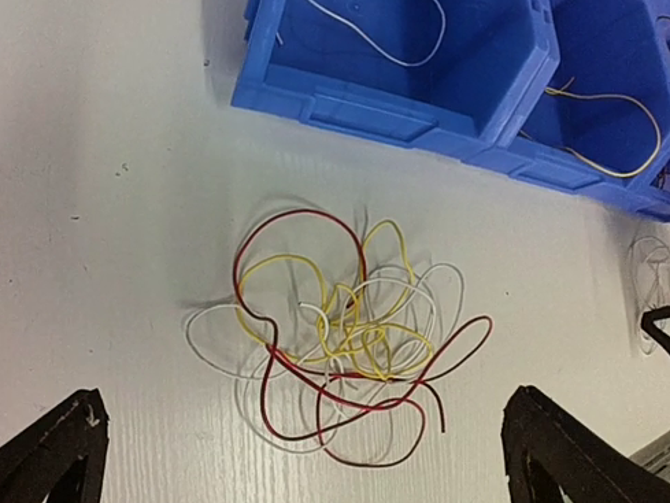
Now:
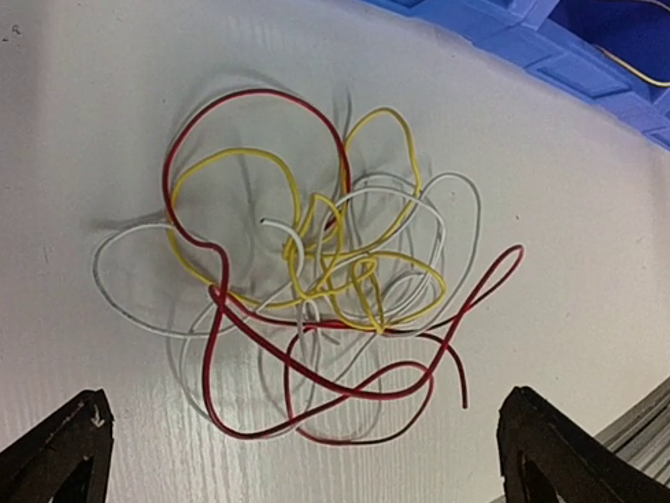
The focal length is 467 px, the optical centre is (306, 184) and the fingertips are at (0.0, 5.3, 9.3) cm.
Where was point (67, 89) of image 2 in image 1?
[164, 210]
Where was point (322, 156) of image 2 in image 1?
[347, 255]
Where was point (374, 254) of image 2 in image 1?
[382, 325]
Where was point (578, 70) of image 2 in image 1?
[553, 171]
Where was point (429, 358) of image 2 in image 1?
[425, 401]
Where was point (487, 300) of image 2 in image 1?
[473, 359]
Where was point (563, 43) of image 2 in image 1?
[533, 154]
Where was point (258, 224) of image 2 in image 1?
[298, 305]
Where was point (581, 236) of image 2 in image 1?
[564, 305]
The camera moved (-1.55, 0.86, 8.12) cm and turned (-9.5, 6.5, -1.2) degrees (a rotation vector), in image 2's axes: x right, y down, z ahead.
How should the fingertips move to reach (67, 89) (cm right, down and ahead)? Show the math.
In image 1: (164, 210)
Lens distortion: too large to triangulate
Estimated depth ≈ 16.1 cm
Right of the camera ≈ -9.2 cm
Down from the camera ≈ -3.6 cm
From the fingertips = (right, down, depth) - fingertips = (-9.2, -3.6, 16.1) - (0.0, 5.3, 9.3) = (-9.2, -8.9, 6.8) cm
If I closed now, would that point be between the fingertips? no
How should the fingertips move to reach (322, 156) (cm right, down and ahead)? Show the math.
In image 1: (347, 255)
Lens distortion: small
Without the rotation = (347, 255) rotated by (9.5, -6.5, 1.2) degrees = (293, 177)
Shift in x = 293 - 322 = -29 px
Pixels from centre = 293 - 306 = -13 px
Depth = (focal length · move right - pixels from centre · move ahead) / shift = (467 · (-1.55) - (-13) · 8.12) / (-29) = (-723.85 - (-105.56)) / (-29) = -618.29 / (-29) = 21.3 cm
Right of the camera = (x - centre x) · depth / focal length = (322 - 306) · 21.3 / 467 = 0.7 cm
Down from the camera = (y - centre y) · depth / focal length = (156 - 184) · 21.3 / 467 = -1.3 cm
From the fingertips = (right, down, depth) - fingertips = (0.7, -1.3, 21.3) - (0.0, 5.3, 9.3) = (0.7, -6.6, 12.0) cm
If I closed now, would that point be between the fingertips? no
